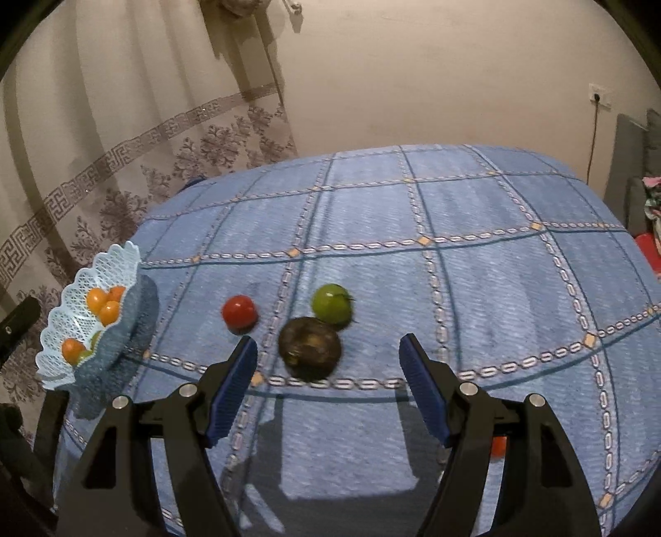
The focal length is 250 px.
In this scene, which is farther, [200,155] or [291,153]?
[291,153]

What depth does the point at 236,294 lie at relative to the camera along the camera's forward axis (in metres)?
0.226

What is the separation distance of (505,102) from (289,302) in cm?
112.9

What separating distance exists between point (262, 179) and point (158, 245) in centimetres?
20.6

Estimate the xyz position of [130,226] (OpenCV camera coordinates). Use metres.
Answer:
(-0.418, -0.097, 0.411)

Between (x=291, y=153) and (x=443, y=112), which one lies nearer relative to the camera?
(x=443, y=112)

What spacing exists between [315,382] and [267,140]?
3.495 feet

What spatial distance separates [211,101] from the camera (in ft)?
1.764

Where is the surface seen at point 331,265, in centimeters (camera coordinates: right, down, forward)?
(0.3, -0.7, 22.7)

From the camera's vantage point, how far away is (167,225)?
36.3cm

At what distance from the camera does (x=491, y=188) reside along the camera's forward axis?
0.256 meters

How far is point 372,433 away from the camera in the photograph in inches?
4.88

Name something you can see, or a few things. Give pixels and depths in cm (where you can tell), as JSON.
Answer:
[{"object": "green tomato", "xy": [332, 303], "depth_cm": 17.1}, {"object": "cable", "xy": [597, 100]}, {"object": "dark brown fruit", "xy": [308, 347], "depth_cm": 15.1}, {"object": "red tomato", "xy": [238, 311], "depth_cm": 18.6}, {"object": "plain wall", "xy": [412, 74], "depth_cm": 71.2}, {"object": "light blue lattice basket", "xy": [119, 260], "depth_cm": 25.8}]

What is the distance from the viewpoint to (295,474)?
11.2 centimetres

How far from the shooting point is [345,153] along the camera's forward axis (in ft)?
1.440

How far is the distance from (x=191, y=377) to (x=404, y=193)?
29.3 centimetres

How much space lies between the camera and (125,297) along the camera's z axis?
171mm

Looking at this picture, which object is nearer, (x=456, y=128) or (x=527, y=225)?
(x=527, y=225)
